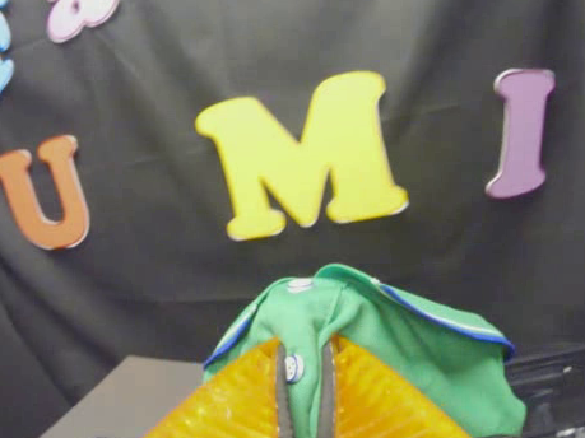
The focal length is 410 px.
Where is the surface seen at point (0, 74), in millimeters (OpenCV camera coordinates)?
(-773, -402, 802)

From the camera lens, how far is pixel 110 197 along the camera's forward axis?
33.66 inches

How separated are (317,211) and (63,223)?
0.628m

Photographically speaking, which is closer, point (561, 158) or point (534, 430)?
point (534, 430)

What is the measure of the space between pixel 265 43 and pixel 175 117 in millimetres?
242

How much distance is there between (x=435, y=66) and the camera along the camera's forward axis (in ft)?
2.200

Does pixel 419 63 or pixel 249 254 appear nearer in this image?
pixel 419 63

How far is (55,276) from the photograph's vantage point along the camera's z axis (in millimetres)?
962

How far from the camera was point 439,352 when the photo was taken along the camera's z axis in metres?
0.139

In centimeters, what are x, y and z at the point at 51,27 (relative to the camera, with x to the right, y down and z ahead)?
(-58.0, -49.5, 73.9)

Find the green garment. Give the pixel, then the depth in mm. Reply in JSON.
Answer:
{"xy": [432, 338], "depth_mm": 141}

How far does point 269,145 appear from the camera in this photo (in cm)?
75.1

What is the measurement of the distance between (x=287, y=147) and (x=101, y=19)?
53.2 centimetres

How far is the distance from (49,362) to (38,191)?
2.050 ft

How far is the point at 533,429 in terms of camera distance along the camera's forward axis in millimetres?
459

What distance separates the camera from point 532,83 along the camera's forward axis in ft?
2.126

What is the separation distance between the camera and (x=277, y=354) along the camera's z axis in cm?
13.2

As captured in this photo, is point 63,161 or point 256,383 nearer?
point 256,383
